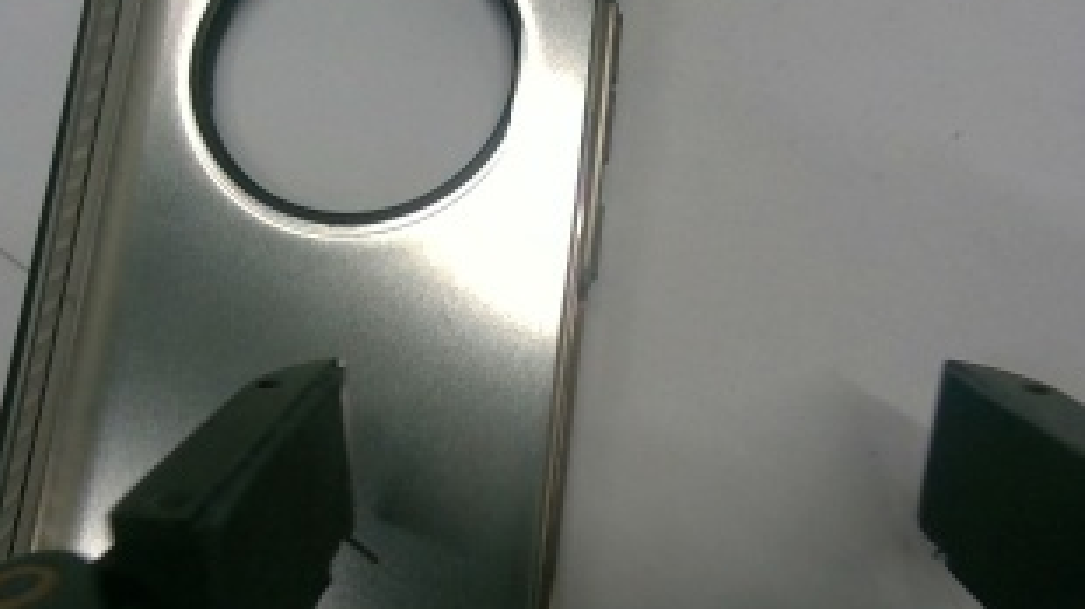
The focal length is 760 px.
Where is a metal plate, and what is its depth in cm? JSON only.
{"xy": [204, 288], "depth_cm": 11.7}
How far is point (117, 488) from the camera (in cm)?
11.3
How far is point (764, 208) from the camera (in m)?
0.116
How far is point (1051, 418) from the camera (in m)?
0.073
